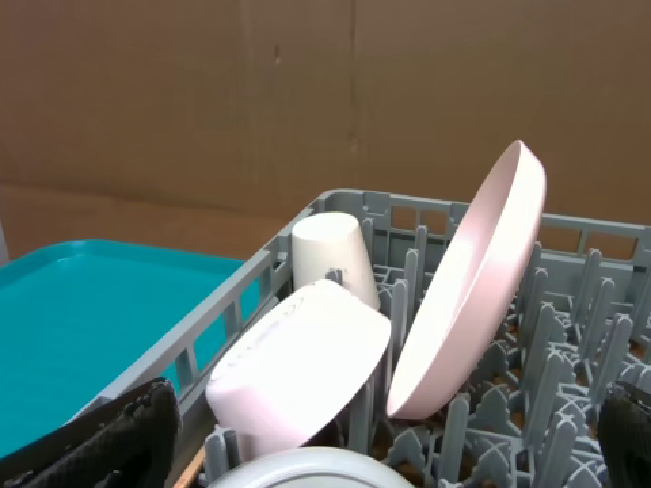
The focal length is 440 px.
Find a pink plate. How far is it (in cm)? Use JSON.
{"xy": [469, 293], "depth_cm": 18.5}
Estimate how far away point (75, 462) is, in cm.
6.5
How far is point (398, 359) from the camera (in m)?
0.334
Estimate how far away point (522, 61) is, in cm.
50.4
